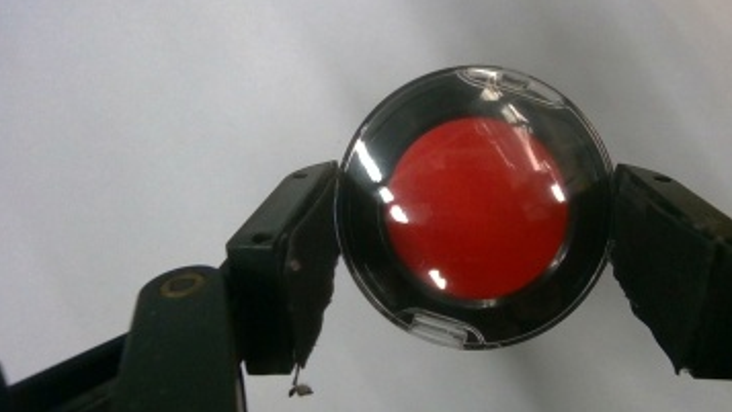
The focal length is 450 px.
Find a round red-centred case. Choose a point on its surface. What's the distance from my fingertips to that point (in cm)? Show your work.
Where the fingertips would meet: pixel (464, 205), depth ≈ 11.2 cm
Round red-centred case: pixel (474, 206), depth ≈ 8.4 cm
Forward = object depth - fingertip depth = 8.4 - 11.2 = -2.8 cm
Right of the fingertips ≈ 0.0 cm
Down from the fingertips ≈ -0.2 cm
Straight-line distance = √(forward² + right² + down²) = √((-2.8)² + 0.0² + (-0.2)²) = 2.8 cm
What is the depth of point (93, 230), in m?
0.17
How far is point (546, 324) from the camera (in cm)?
8.4
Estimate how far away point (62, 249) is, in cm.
17.5
